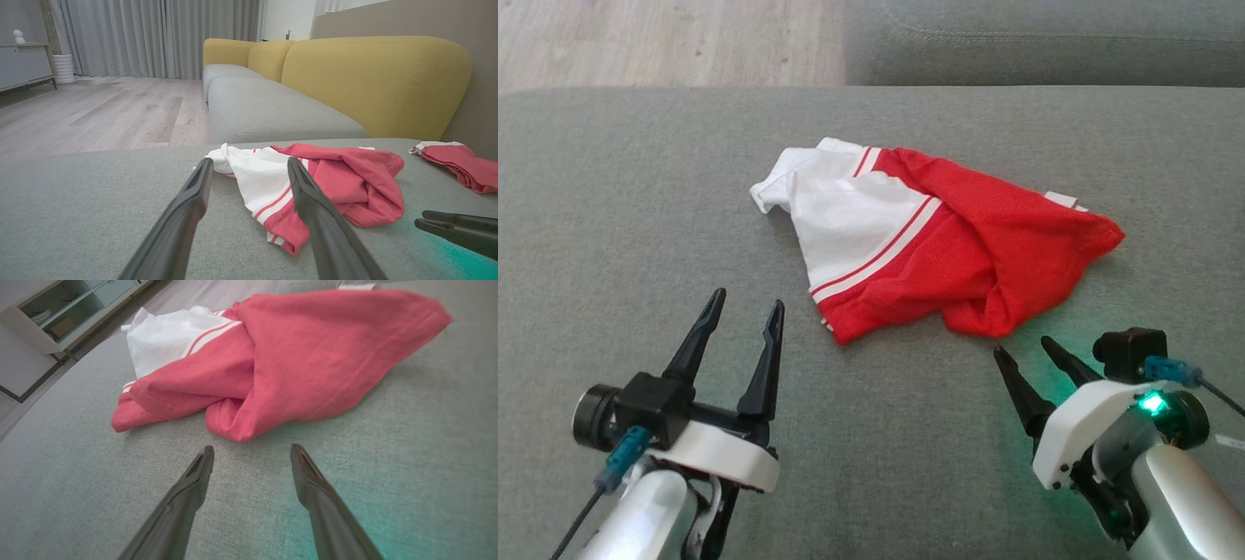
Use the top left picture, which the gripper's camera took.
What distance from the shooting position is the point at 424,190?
0.309 meters

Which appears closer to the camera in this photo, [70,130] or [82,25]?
[70,130]

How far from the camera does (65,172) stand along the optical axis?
0.959 ft

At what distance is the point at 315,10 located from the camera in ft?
5.272

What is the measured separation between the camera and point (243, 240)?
20.4cm

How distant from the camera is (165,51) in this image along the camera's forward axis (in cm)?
305.1

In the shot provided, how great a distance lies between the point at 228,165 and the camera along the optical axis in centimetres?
26.9

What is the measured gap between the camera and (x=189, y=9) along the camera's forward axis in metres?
2.876

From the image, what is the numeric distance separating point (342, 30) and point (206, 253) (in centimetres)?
165.4

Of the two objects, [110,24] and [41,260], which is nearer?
[41,260]

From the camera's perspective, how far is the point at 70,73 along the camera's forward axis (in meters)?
2.292

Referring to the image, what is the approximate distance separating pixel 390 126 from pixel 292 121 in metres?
0.379

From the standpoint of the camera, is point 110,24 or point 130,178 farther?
point 110,24

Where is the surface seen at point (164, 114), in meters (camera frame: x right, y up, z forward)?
(-0.728, 0.293, 1.619)

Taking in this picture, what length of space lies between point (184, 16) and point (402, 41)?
10.476 ft

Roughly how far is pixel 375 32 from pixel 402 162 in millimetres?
1149

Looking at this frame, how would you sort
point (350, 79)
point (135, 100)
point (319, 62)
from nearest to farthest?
point (350, 79) < point (319, 62) < point (135, 100)

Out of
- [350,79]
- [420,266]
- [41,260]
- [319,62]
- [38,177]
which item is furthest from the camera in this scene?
[319,62]

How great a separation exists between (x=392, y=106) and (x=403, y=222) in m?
0.601

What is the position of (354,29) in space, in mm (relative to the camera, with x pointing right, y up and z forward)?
(695, 790, 1227)

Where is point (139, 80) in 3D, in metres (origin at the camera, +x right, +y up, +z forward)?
(-1.650, 1.036, 2.830)

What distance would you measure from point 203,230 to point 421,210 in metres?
0.304

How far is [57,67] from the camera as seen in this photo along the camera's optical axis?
7.099ft
